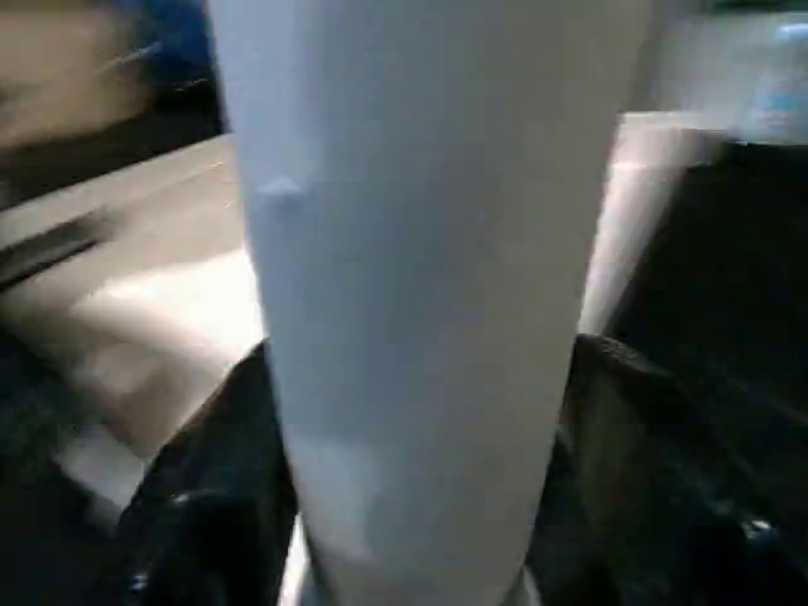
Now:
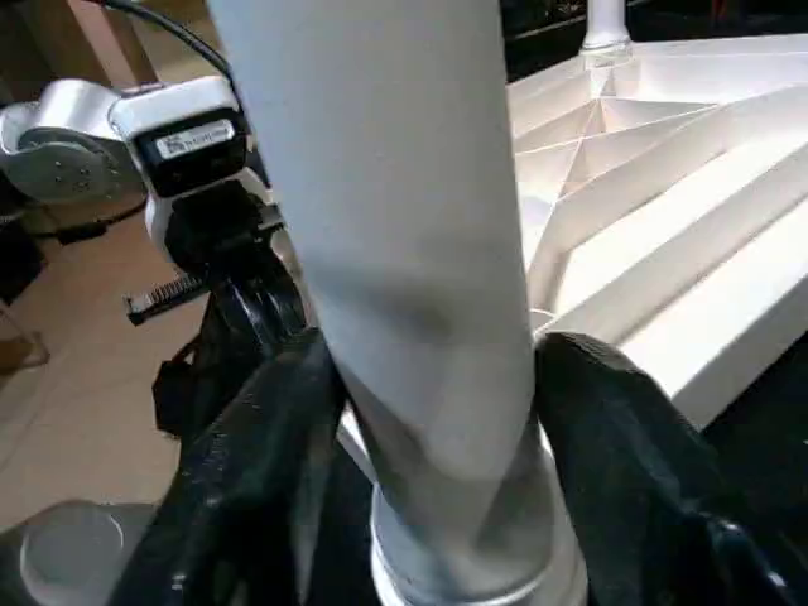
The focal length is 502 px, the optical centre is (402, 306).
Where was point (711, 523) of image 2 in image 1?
on the gripper
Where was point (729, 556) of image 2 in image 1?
on the gripper
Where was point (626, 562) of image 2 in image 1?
on the gripper
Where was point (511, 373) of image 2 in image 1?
moved
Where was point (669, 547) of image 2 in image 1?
on the gripper
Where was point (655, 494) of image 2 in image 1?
on the gripper
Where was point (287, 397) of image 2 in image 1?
on the gripper
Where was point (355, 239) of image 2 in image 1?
moved
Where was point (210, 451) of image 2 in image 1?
on the gripper
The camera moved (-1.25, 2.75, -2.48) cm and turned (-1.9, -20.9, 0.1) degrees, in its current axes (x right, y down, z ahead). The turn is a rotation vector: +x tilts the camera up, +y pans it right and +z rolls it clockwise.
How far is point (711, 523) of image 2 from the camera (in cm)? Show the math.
In image 1: it moves with the camera, so can't triangulate
Estimated depth ≈ 5.6 cm
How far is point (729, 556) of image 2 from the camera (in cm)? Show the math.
In image 1: it moves with the camera, so can't triangulate
Estimated depth ≈ 5.4 cm
